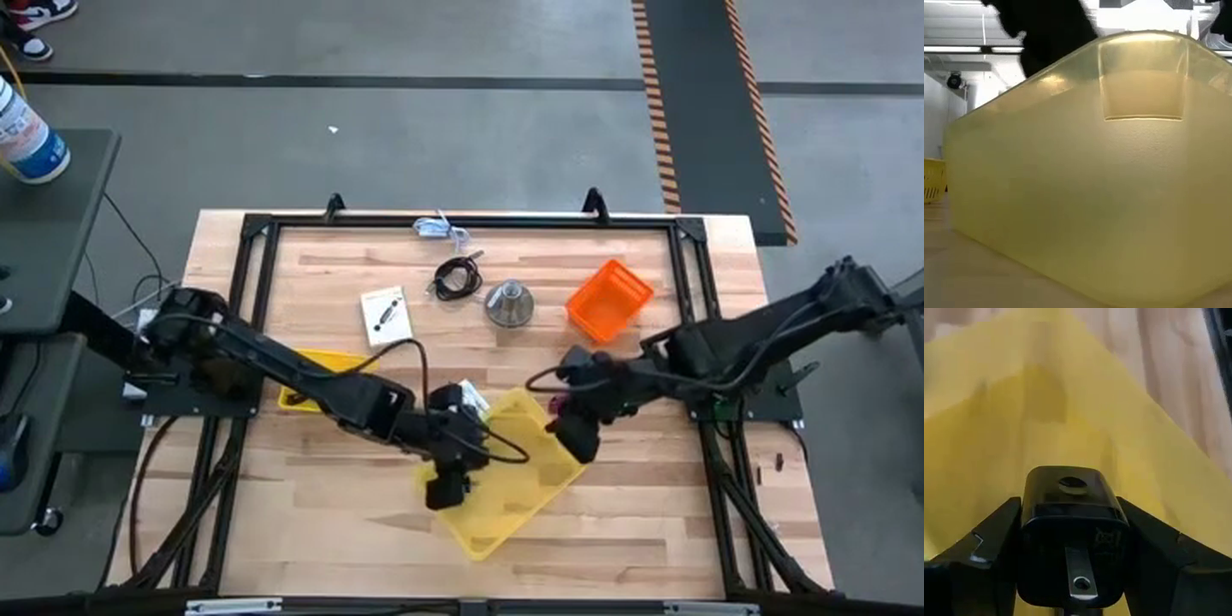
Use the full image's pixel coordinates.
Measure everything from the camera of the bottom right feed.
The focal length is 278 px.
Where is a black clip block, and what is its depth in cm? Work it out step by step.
Position in the image: (1071, 521)
Edges: (1021, 536), (1129, 544)
Size in the image = sqrt((1129 - 1021)^2 + (544 - 536)^2) = 108 px
Physical size: about 3.0 cm
Depth = focal length * physical size / size in the image = 278 * 3.0 / 108 = 7.7 cm
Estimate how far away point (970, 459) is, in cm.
23.0
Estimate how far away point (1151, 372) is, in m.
0.297
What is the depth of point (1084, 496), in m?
0.087
